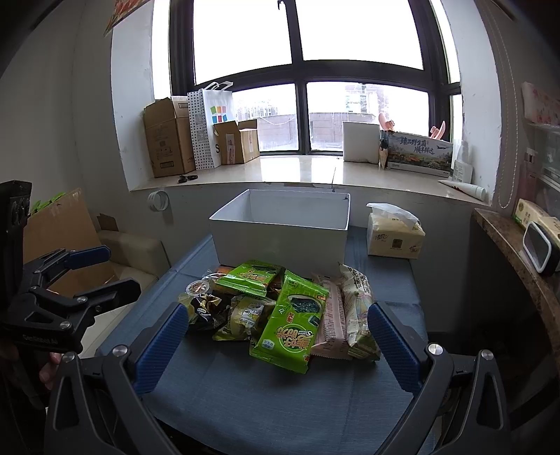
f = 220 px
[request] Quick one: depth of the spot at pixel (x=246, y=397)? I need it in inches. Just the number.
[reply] 9.2
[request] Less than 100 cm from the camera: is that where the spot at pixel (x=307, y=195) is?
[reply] Yep.
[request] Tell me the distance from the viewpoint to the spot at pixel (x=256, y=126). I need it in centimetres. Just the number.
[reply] 104.2
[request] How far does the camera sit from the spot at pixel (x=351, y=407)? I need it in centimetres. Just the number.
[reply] 20.5
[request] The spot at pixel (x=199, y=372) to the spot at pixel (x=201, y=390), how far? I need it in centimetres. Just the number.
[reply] 3.1
